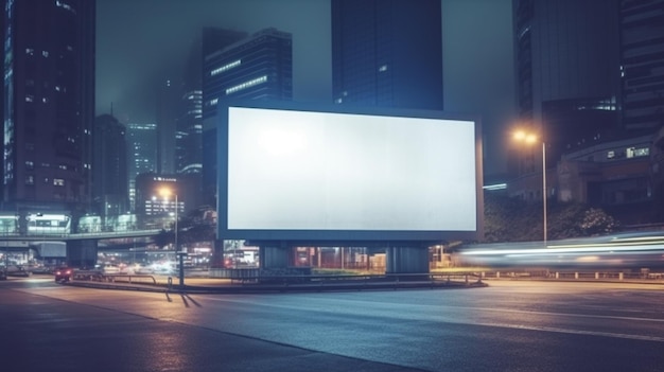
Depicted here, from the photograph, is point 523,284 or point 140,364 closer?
point 140,364

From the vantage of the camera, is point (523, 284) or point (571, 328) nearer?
point (571, 328)

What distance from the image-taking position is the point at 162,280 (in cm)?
6444

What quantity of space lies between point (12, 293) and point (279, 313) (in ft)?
88.0

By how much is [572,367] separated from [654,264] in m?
25.9

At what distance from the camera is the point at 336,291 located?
42562 millimetres

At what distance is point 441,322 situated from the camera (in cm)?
2006

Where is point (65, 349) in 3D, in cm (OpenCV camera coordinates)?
(-567, 347, 1526)

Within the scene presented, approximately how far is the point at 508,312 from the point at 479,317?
2.04 metres

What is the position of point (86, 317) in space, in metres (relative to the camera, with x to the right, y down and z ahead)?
(-8.18, 4.38, 23.91)

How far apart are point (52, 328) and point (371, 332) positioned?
30.2ft

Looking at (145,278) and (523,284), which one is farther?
(145,278)

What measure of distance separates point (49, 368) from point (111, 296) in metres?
27.3

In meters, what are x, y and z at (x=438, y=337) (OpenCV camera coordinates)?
(2.43, 3.46, 16.38)

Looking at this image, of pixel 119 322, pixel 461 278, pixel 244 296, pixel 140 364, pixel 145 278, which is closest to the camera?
pixel 140 364

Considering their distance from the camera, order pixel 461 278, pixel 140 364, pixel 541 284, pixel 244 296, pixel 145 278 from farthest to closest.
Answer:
pixel 145 278 > pixel 461 278 > pixel 541 284 > pixel 244 296 > pixel 140 364

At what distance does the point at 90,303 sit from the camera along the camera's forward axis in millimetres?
31828

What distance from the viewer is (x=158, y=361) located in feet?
43.4

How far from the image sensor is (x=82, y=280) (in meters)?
68.4

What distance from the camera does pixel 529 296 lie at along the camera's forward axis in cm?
3250

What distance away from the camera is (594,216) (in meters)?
76.8

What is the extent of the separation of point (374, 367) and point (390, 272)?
148 feet

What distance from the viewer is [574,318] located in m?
20.5
